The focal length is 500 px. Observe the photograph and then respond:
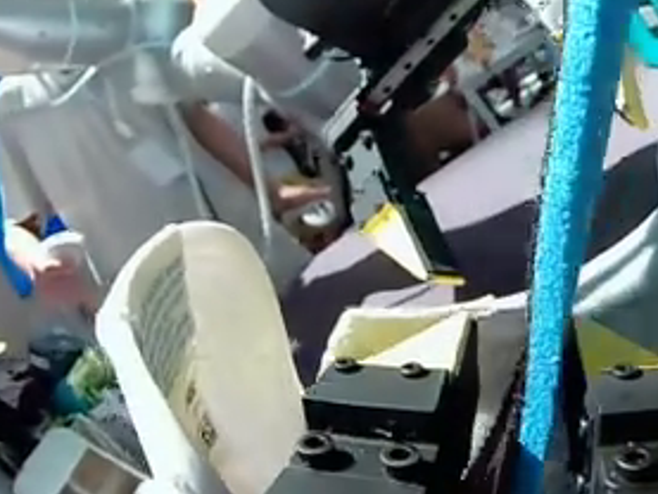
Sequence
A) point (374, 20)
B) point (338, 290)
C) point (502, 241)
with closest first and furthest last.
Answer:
point (374, 20)
point (502, 241)
point (338, 290)

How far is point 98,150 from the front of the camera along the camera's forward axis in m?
0.682

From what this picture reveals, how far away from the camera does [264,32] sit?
34.7 cm

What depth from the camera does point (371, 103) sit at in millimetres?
219

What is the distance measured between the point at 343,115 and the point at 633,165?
25.4 cm

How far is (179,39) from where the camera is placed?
61.9 cm

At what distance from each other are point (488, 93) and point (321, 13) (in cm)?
252.0

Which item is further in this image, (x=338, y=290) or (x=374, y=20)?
(x=338, y=290)

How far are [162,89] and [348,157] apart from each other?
54.2cm

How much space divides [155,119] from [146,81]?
66mm

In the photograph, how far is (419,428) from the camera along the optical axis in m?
0.079

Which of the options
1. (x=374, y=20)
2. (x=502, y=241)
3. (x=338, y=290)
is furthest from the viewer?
(x=338, y=290)

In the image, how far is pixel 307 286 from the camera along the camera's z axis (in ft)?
2.635

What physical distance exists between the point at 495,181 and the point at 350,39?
40.4 centimetres

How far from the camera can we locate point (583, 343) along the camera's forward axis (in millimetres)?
89

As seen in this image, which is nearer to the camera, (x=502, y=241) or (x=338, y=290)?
(x=502, y=241)

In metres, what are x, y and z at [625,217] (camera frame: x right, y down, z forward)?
(0.194, -0.014, 0.290)

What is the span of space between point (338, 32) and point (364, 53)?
0.019m

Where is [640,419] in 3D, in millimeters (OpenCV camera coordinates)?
(45, 30, 65)

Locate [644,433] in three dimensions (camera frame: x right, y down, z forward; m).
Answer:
(0.046, 0.033, 0.066)

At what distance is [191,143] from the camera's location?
29.70 inches

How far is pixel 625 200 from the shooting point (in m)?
0.305
